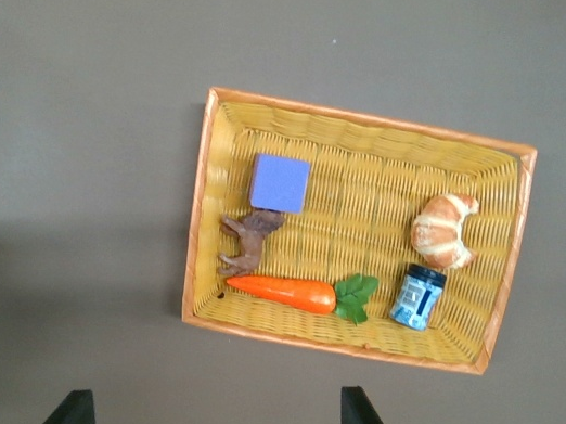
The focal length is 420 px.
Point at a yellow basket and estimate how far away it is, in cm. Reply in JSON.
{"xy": [378, 168], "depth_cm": 54.5}
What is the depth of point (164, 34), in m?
0.528
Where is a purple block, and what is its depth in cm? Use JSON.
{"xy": [280, 179], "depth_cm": 48.6}
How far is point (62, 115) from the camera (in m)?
0.542
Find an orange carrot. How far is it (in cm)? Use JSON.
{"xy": [306, 294], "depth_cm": 54.2}
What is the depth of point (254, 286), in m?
0.548
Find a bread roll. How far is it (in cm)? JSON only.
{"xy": [436, 229], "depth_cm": 51.6}
